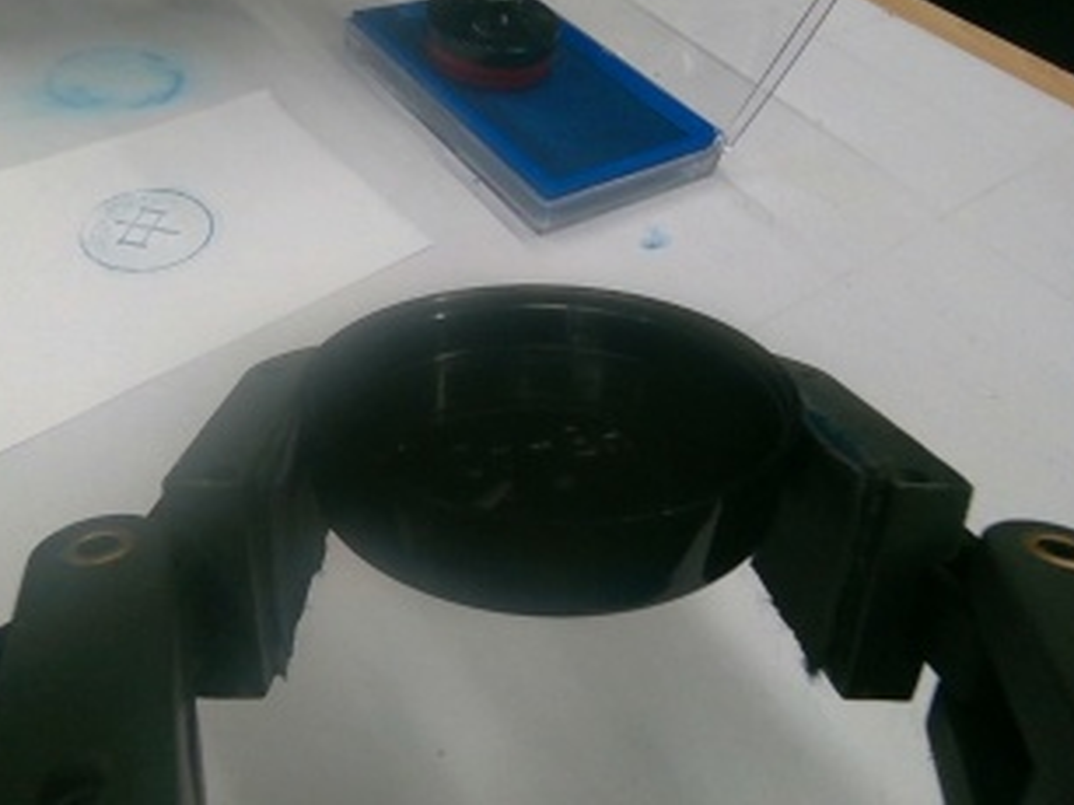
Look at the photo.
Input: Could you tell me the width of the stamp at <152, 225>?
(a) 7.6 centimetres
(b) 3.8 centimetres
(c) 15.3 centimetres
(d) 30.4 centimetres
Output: b
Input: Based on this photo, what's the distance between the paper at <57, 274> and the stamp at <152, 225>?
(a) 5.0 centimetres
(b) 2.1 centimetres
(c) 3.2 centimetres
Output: c
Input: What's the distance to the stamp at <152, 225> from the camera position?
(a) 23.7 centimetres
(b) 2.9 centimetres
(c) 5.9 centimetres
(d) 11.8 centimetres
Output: a
